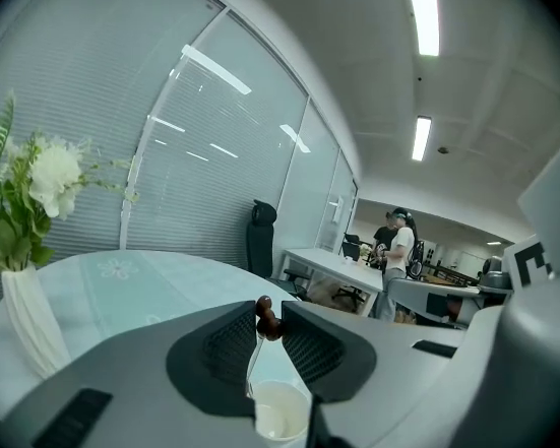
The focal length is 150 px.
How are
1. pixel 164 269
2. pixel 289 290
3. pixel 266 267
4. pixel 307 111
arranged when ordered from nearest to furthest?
pixel 164 269
pixel 289 290
pixel 266 267
pixel 307 111

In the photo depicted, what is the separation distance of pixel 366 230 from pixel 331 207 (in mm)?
2299

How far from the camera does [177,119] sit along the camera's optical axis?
0.590 m

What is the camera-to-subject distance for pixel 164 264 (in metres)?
0.558

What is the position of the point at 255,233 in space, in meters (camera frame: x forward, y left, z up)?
(1.000, 0.161, -0.061)

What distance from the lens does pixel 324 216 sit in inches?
92.64

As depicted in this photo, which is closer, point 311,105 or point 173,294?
point 173,294

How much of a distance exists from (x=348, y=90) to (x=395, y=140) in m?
1.715

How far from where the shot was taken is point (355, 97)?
218.4 centimetres

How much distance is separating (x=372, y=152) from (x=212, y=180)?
4445 mm

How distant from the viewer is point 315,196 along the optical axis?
1.927 meters

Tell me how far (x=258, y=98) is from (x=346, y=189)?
8.300 feet

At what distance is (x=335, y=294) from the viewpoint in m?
2.518

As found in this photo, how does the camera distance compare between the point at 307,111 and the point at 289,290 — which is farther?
the point at 307,111

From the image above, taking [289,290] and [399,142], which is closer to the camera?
[289,290]

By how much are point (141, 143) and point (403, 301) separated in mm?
962

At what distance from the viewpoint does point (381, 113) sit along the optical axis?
231.0 centimetres

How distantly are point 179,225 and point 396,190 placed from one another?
14.978 ft

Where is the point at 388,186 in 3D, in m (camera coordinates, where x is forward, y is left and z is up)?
(3.550, -2.867, 0.993)

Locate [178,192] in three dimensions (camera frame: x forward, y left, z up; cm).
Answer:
(70.5, 53.1, 16.8)

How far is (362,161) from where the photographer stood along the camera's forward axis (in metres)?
3.550

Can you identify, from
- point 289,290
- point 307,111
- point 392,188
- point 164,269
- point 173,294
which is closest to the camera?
point 173,294

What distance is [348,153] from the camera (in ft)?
8.552
